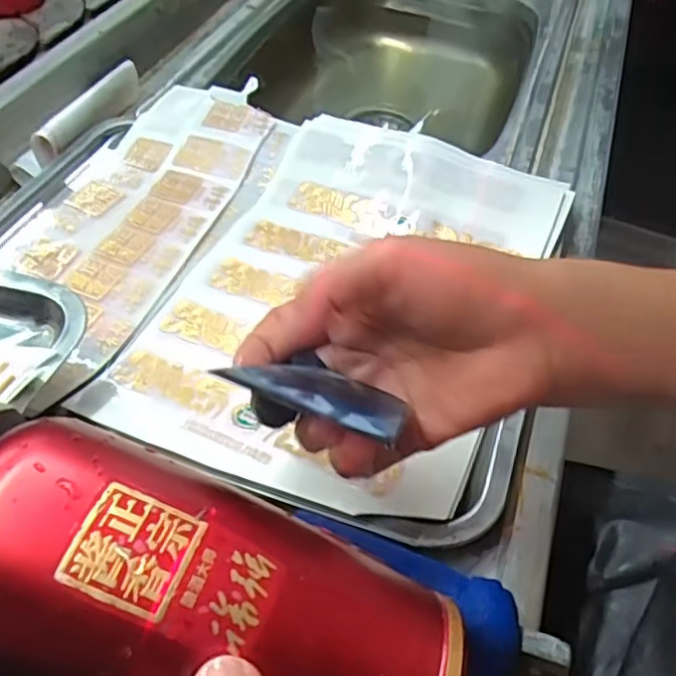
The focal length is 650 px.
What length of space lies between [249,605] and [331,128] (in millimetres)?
411

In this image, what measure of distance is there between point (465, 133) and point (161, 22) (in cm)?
41.9

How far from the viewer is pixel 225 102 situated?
551 millimetres

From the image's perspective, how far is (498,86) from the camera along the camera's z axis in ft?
2.620

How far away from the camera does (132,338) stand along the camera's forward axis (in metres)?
0.397

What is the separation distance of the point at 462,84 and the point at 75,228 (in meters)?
0.541

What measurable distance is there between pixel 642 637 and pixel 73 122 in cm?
52.3

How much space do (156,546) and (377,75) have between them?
774 mm

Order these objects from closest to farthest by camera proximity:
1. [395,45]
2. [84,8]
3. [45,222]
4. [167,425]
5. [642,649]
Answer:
[642,649]
[167,425]
[45,222]
[84,8]
[395,45]

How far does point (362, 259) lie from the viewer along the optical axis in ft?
0.781

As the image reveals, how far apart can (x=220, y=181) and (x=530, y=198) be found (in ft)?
0.767

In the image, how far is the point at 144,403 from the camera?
35.4 centimetres

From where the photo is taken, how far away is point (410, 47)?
775 millimetres

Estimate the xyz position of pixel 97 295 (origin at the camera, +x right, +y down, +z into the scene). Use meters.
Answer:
(-0.155, -0.027, 0.421)

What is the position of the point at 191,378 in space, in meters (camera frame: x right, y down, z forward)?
(-0.083, 0.023, 0.370)

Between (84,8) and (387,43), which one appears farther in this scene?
(387,43)

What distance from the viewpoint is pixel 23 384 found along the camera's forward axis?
30.7 centimetres

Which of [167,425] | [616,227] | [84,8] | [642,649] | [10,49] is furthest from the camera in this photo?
[616,227]

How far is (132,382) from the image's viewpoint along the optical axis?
1.194 ft

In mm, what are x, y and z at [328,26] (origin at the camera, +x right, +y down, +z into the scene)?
(-12, -411, 858)

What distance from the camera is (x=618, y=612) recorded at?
0.334 m

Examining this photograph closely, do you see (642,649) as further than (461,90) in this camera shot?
No
